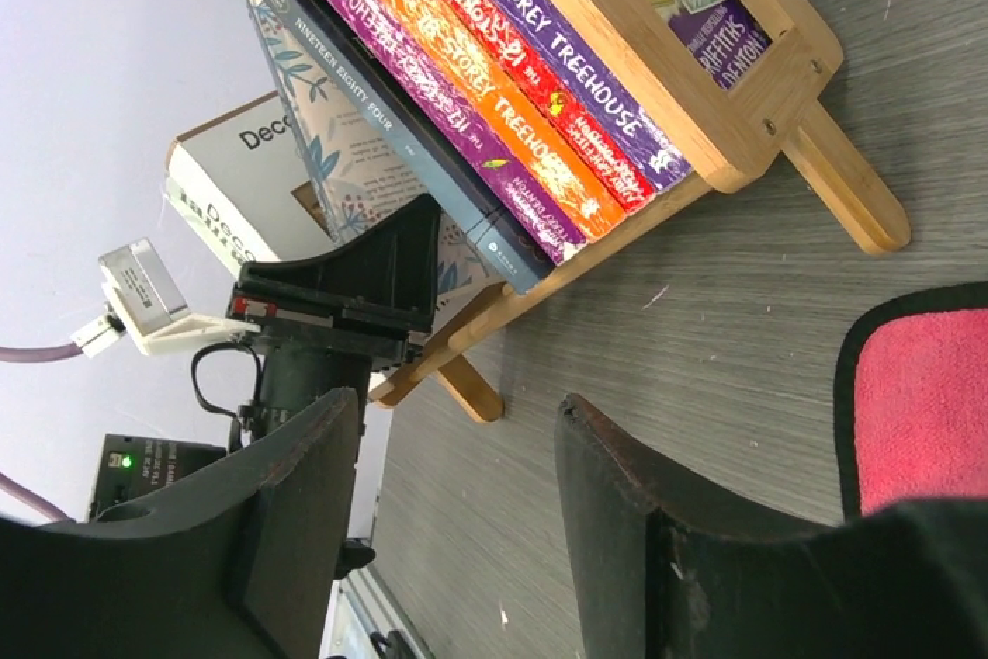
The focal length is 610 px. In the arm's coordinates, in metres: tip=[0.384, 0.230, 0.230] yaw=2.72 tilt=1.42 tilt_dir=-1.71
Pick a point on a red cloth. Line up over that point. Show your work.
Red cloth: at (962, 371)
Going straight down, the gripper lands at: (914, 464)
Gap right in the image: about 0.026 m
Gap up in the image: about 0.030 m
Image right, in the arm's axes = (cos(yaw), sin(yaw)) = (cos(2.72), sin(2.72)) = (-0.912, 0.409)
Image up, in the arm's axes = (-sin(yaw), cos(yaw)) = (-0.409, -0.912)
Move = gap right * image right + gap up * image up = 0.026 * (-0.912, 0.409) + 0.030 * (-0.409, -0.912) = (-0.036, -0.017) m
Target = tip + move = (0.384, 0.230) + (-0.036, -0.017) = (0.348, 0.213) m
Length of the move = sqrt((-0.036)^2 + (-0.017)^2) = 0.040 m
Lined up already (within 0.02 m)? 0.040 >= 0.02, so no
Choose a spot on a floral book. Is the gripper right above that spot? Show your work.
Floral book: at (361, 180)
Going straight down, the gripper lands at: (914, 464)
Gap right in the image: about -0.148 m
Gap up in the image: about 0.163 m
Image right, in the arm's axes = (cos(yaw), sin(yaw)) = (cos(2.72), sin(2.72)) = (-0.912, 0.409)
Image up, in the arm's axes = (-sin(yaw), cos(yaw)) = (-0.409, -0.912)
Move = gap right * image right + gap up * image up = -0.148 * (-0.912, 0.409) + 0.163 * (-0.409, -0.912) = (0.068, -0.209) m
Target = tip + move = (0.384, 0.230) + (0.068, -0.209) = (0.452, 0.021) m
Length of the move = sqrt(0.068^2 + (-0.209)^2) = 0.220 m
Lined up (within 0.02 m)? 0.220 >= 0.02, so no
